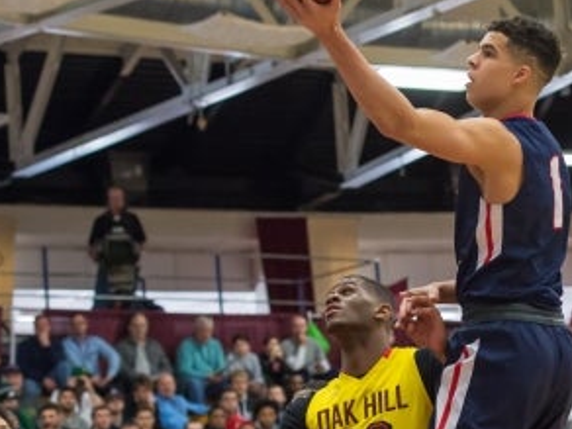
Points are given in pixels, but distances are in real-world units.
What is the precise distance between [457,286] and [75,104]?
76.6ft

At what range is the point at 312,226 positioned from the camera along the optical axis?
3184 centimetres

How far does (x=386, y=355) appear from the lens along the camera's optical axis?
7.40 metres

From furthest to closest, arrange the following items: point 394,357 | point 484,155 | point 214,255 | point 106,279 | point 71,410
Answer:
point 214,255
point 106,279
point 71,410
point 394,357
point 484,155

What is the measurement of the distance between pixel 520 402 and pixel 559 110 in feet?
83.7

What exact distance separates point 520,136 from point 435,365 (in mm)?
1174

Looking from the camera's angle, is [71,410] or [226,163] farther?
[226,163]

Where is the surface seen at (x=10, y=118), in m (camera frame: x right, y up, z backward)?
(-3.83, 1.33, -27.79)

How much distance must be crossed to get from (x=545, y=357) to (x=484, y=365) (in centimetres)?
20

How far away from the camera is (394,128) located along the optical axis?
5.86m

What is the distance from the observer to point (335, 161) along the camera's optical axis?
31.6 meters

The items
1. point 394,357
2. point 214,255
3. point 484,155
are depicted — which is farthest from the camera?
point 214,255

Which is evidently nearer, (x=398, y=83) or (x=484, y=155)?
(x=484, y=155)

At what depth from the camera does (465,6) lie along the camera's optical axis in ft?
83.9

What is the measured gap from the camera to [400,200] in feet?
107

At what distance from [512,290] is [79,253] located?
2518 centimetres

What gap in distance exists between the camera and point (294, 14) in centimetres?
597

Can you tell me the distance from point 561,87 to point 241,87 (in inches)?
172

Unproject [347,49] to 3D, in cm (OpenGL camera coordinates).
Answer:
(18, 48, -581)

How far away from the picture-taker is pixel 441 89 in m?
25.8

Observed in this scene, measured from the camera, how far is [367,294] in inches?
293

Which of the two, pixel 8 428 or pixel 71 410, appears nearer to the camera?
pixel 8 428

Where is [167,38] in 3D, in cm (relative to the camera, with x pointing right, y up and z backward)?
(-140, 209, -2362)
